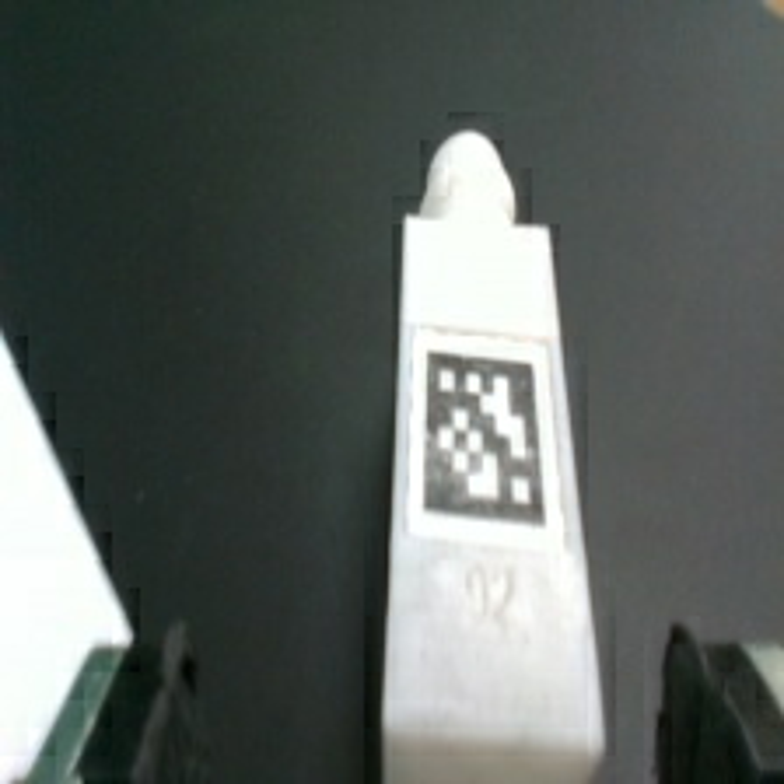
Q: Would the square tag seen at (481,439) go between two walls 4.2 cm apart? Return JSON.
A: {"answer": true}
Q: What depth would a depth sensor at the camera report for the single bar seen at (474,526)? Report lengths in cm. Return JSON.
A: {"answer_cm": 9}
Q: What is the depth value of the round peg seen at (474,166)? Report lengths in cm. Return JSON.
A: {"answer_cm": 13}
